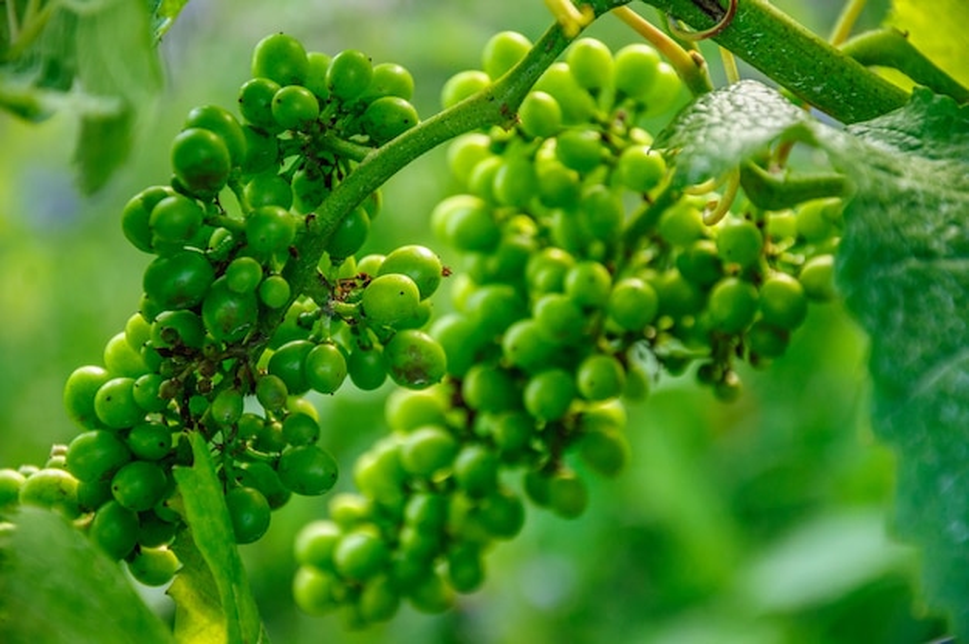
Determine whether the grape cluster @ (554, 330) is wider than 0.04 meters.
yes
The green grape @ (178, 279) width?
~0.012 meters
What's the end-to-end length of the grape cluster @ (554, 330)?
~0.134 meters
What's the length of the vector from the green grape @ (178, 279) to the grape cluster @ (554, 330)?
~0.100 meters
